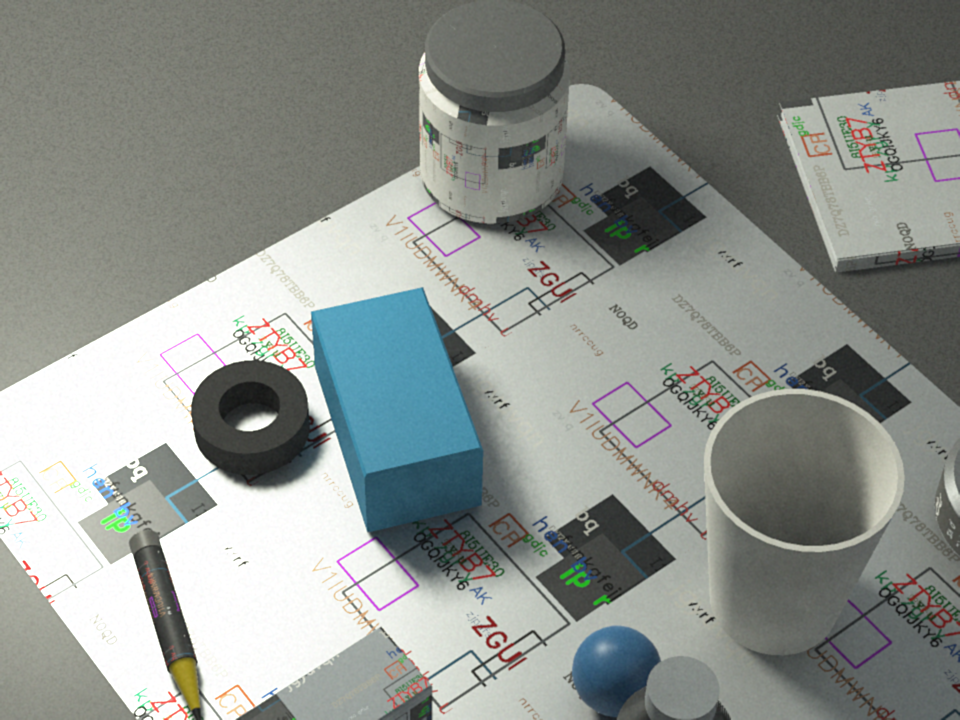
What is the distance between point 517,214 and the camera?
47.80 inches

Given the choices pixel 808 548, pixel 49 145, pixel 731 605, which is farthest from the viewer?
pixel 49 145

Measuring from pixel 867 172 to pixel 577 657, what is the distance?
378 mm

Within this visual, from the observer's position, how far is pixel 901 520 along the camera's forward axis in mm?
1102

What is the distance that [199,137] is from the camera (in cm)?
126.3

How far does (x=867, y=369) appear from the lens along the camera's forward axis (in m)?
1.16

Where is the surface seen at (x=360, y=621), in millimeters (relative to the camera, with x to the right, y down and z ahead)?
(-59, 128, 1060)

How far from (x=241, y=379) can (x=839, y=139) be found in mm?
383

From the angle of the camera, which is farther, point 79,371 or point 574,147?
point 574,147

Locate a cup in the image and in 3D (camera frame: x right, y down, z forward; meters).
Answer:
(797, 497), at (0.156, 0.067, 1.058)

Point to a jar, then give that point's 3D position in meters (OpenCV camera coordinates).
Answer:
(493, 111), at (0.007, -0.133, 1.151)

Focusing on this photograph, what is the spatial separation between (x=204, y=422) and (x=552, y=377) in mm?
188

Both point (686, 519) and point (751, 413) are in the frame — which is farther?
point (686, 519)

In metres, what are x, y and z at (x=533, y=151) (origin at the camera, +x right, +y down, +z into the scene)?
(0.029, -0.114, 1.180)

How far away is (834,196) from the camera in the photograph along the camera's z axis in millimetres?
1227

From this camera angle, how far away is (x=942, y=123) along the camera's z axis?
1.26 meters

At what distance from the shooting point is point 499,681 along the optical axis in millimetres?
1040

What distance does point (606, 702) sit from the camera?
3.292 feet

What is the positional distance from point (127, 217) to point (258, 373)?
15.3 centimetres
